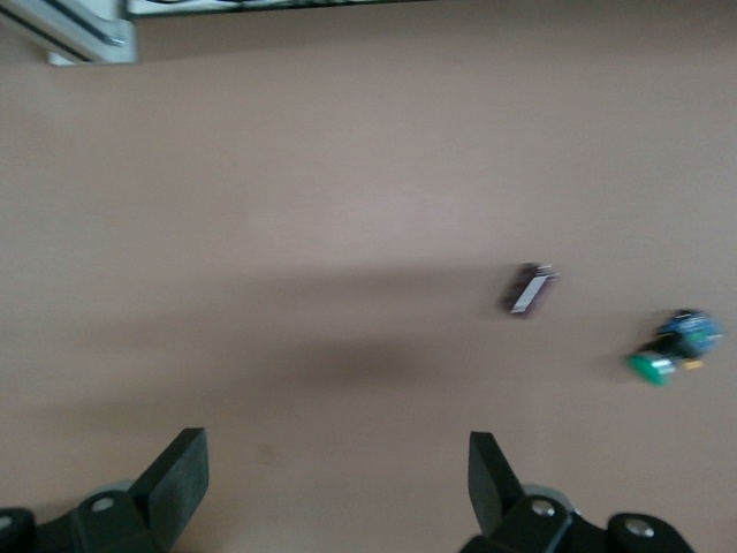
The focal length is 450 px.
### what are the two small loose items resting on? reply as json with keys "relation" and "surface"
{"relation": "on", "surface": "plain beige surface"}

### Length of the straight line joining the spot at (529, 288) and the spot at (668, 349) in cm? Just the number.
14.9

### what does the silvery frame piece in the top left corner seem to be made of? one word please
metal

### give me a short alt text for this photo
gripper above two small blurry objects on beige surface

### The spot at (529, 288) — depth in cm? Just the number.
42.8

